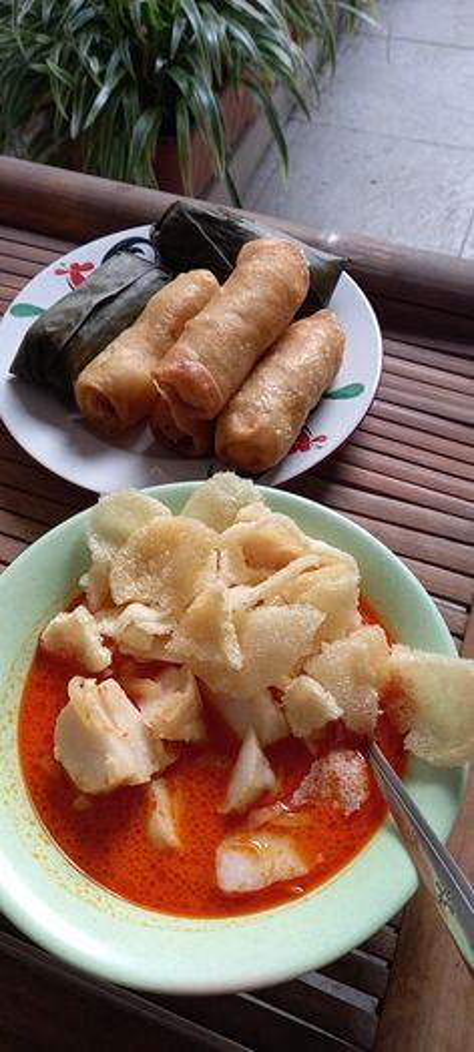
Q1. How far is the fried spring roll located at (229,334) from where the picture was taken? Use meters.
A1. Close to 0.745 m.

Q2. Give me the range from the camera to the plant pot. Use meters.
A2. Looks like 1.231 m.

Q3. distance from camera to the banana leaf wrapped parcel located at (225,243)? Use meters.
A3. Its depth is about 0.813 m.

Q4. Which one's nearer, the surface at (450,123) or the surface at (424,729)?
A4. The surface at (424,729) is closest.

Q5. Camera distance of the surface at (25,737)? Use meters.
A5. Maybe 0.609 m.

Q6. In this picture, how far from the camera is the surface at (83,701)? Use meters.
A6. 0.585 m from the camera.

